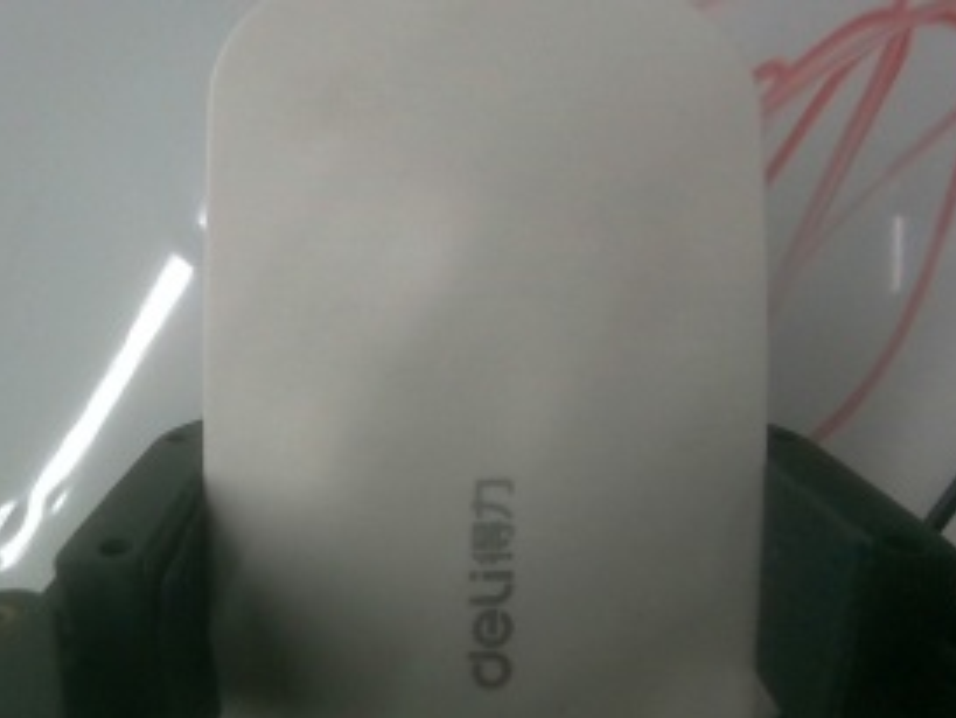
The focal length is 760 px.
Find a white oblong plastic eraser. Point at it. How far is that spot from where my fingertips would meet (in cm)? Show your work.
Where the fingertips would meet: pixel (464, 471), depth: about 11.4 cm
White oblong plastic eraser: pixel (481, 422), depth: about 8.1 cm
Forward = object depth - fingertip depth = 8.1 - 11.4 = -3.3 cm
Right of the fingertips: about -0.1 cm
Down from the fingertips: about -0.7 cm
Total distance = sqrt(forward^2 + right^2 + down^2) = sqrt((-3.3)^2 + (-0.1)^2 + (-0.7)^2) = 3.4 cm
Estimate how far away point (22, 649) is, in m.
0.062
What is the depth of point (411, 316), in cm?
8.1
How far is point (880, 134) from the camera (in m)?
0.110
